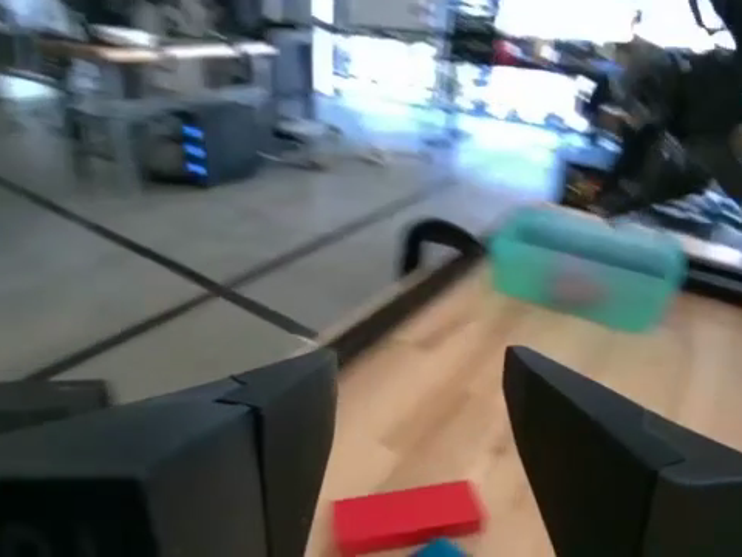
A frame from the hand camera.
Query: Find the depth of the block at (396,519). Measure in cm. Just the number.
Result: 29.6
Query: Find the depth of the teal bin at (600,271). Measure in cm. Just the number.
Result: 49.2
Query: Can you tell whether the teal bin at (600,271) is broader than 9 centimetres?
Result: yep
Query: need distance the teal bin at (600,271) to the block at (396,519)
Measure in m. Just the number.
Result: 0.325
